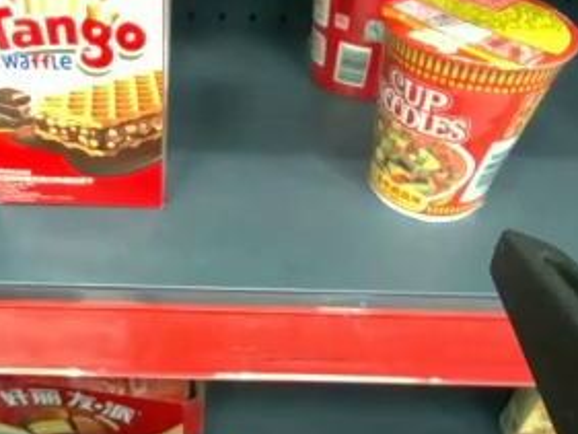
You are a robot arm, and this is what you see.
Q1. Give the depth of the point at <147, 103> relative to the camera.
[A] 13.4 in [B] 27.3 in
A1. A

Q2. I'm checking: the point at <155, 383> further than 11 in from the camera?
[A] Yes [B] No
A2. A

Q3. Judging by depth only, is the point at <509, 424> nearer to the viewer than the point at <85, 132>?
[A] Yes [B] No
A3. B

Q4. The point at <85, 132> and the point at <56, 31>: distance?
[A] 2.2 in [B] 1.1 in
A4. A

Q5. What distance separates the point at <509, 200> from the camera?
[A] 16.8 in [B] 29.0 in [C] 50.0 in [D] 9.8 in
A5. A

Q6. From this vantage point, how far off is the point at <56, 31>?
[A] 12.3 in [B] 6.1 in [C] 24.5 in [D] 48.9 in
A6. A

